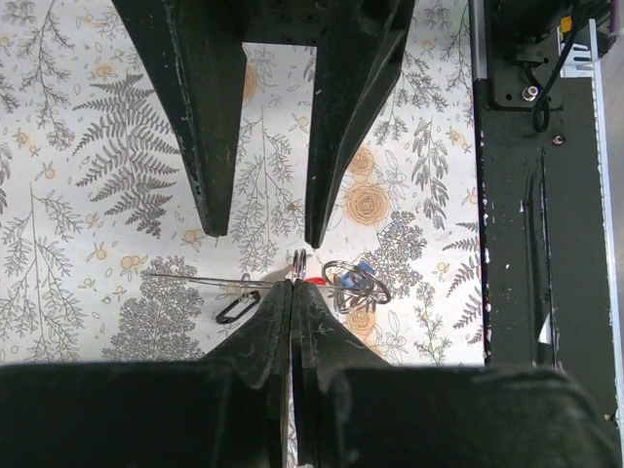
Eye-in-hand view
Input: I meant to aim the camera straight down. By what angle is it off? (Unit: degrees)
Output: 9°
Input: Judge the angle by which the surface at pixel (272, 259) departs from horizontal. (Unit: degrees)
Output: 0°
